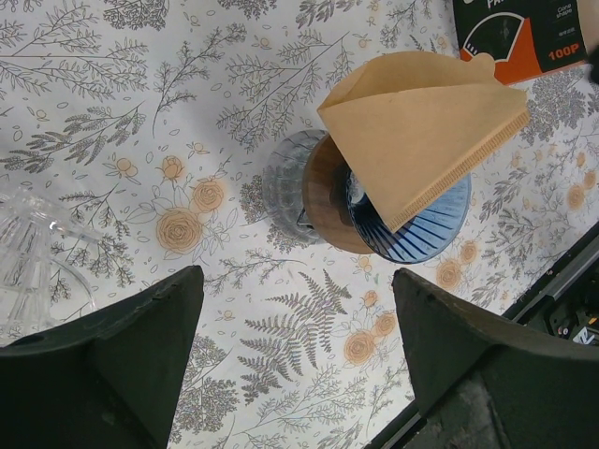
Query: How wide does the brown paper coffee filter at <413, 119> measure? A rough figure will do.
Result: 4 in
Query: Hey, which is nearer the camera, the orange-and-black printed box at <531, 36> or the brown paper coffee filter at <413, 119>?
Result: the brown paper coffee filter
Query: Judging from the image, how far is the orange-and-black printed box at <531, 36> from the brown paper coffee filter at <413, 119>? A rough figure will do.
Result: 11 in
